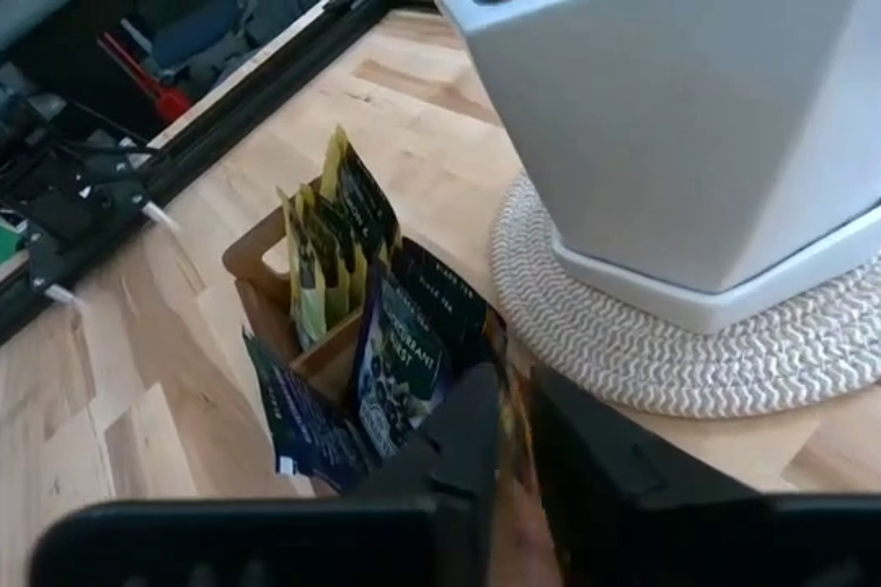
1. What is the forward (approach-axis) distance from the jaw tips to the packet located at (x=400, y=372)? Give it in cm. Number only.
6.5
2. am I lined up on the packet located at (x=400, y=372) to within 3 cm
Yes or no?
No
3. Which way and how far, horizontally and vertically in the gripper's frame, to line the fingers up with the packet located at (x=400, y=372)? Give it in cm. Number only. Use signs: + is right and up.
-3.5, -3.3
